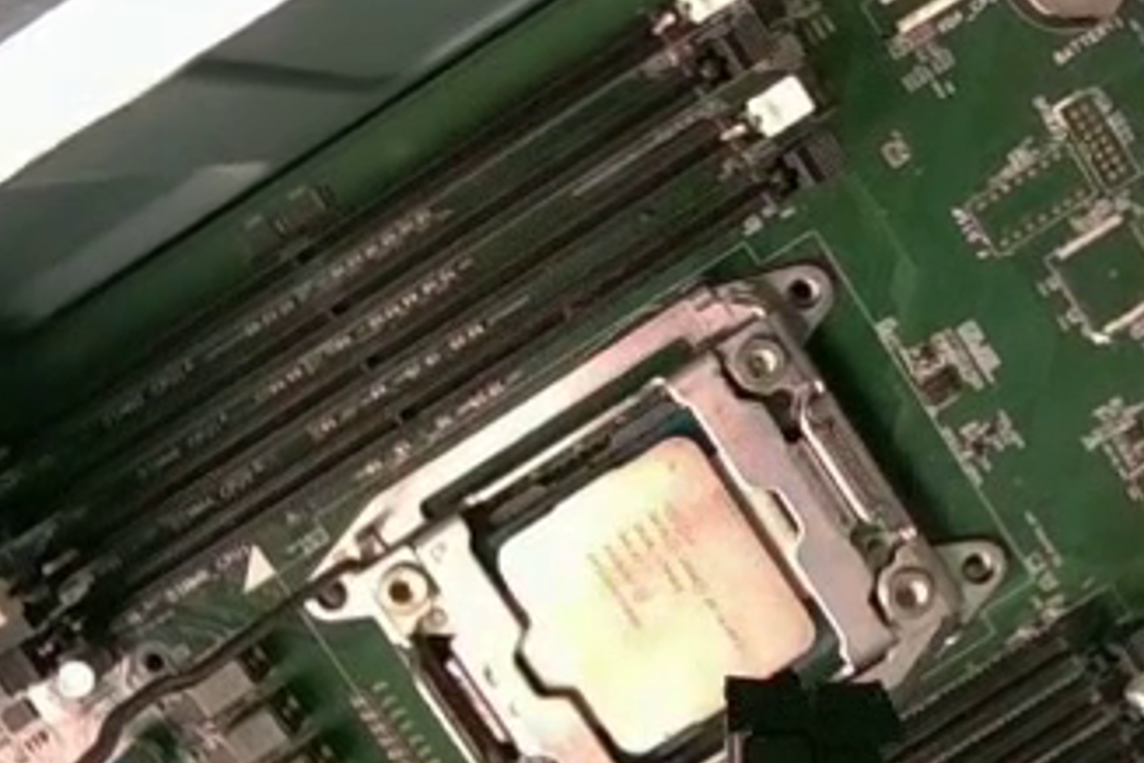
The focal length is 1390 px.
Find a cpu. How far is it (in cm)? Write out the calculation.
Position in the image: (659, 582)
Edges: (533, 678), (758, 531)
Size in pixels = sqrt((758 - 533)**2 + (678 - 531)**2) = 269 px
True size ~ 4.5 cm
Depth = focal length * true size / size in pixels = 1390 * 4.5 / 269 = 23.3 cm
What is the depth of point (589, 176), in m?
0.23
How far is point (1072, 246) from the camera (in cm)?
23.3
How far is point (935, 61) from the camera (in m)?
0.23
